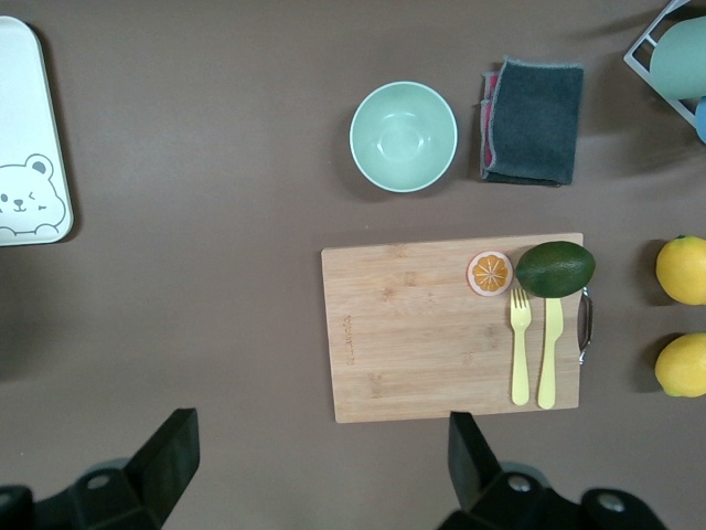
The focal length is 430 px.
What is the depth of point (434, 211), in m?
0.54
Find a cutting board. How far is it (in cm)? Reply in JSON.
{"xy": [420, 347], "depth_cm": 55.6}
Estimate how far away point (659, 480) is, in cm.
59.7
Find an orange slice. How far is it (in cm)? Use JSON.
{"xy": [489, 273], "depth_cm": 53.4}
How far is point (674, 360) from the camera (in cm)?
53.0
